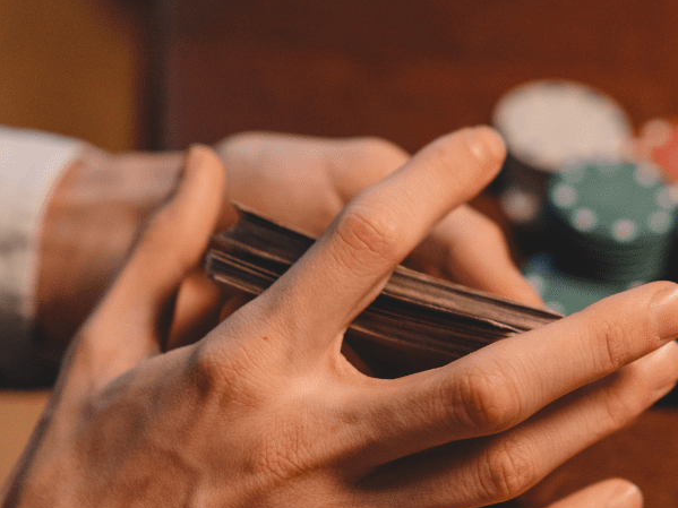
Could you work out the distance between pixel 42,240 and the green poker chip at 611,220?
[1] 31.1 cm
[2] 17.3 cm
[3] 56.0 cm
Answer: 2
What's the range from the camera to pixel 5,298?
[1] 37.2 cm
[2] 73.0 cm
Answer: 1
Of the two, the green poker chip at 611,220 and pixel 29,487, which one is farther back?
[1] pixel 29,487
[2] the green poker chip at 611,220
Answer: 2
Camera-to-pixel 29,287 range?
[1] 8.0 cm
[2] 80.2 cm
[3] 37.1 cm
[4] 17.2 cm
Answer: 3
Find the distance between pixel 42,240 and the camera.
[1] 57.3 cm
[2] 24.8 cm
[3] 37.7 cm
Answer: 3
